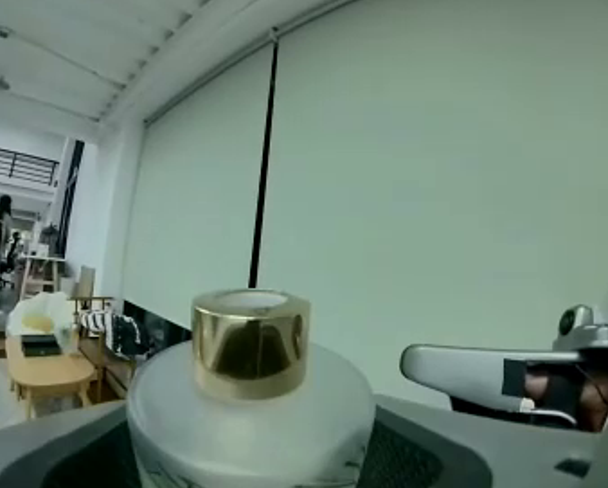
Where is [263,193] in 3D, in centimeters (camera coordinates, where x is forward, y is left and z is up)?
(135.7, 19.9, 25.7)

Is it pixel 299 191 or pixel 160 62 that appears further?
pixel 160 62

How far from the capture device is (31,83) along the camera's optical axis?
1.81m

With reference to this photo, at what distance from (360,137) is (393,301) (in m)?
0.66

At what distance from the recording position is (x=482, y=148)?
0.84 meters

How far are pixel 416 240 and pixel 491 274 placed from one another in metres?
0.27

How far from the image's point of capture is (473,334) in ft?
2.56

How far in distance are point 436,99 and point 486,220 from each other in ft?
1.58

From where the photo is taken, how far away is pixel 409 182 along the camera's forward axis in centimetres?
97.5

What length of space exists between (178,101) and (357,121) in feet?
5.81

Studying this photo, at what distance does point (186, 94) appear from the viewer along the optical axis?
2.02 meters

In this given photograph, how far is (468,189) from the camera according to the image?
858 mm

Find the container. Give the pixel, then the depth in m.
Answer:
(249, 470), 0.059 m

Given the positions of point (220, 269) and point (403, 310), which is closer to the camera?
point (403, 310)

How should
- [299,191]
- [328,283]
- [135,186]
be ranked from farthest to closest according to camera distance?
[135,186] → [299,191] → [328,283]

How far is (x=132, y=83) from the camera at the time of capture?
2.15 m

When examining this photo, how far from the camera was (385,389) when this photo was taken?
0.89 m

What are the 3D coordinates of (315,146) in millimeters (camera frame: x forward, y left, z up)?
(1226, -60, 442)
